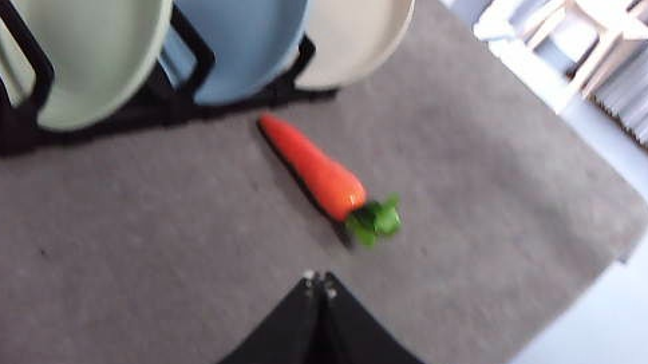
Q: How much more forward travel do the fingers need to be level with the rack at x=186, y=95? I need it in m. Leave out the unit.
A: 0.415
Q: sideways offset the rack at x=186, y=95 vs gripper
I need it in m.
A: left 0.118
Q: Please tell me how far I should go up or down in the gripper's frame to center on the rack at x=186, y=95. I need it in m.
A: down 0.055
